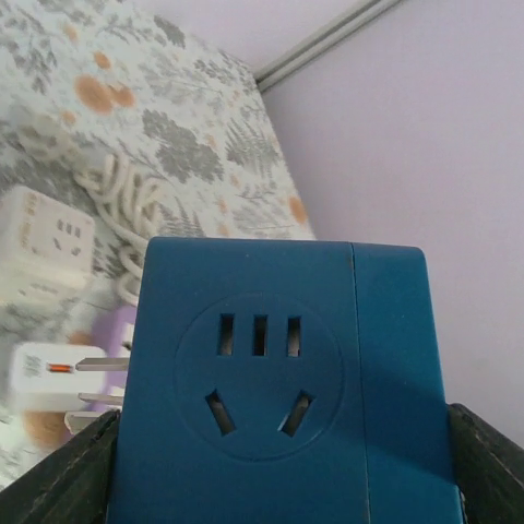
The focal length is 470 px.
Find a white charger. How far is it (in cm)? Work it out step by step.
Location: (47, 384)
Edge pixels: (10, 377), (105, 377)
Apparent size = 105 - 10 = 95 px
Physical size ≈ 5.1 cm
Distance from the camera = focal length * physical size / apparent size = 470 * 5.1 / 95 = 25.2 cm
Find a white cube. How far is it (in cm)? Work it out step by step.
Location: (37, 261)
Edge pixels: (29, 303), (52, 198)
Apparent size = sqrt((52 - 29)^2 + (303 - 198)^2) = 107 px
Physical size ≈ 7.0 cm
Distance from the camera = focal length * physical size / apparent size = 470 * 7.0 / 107 = 30.7 cm
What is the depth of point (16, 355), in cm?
26.0
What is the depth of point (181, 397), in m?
0.083
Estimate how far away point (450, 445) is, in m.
0.079
